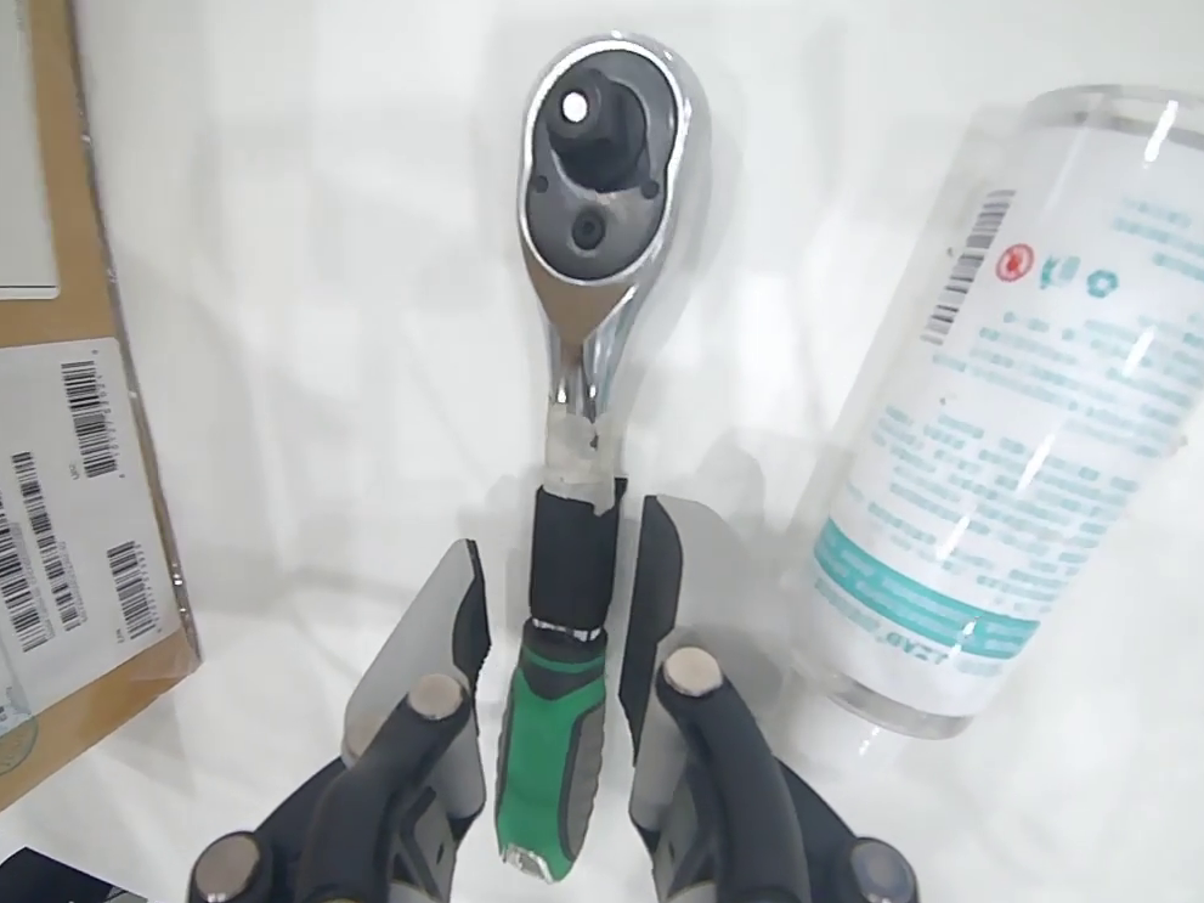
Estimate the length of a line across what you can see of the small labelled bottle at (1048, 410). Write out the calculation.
Physical size ≈ 3.7 cm
Endpoints: (913, 338), (1154, 467)
Apparent size = √((1154 - 913)² + (467 - 338)²) = 273 px
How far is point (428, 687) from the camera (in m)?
0.09
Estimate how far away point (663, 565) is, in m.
0.11
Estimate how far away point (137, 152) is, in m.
0.15
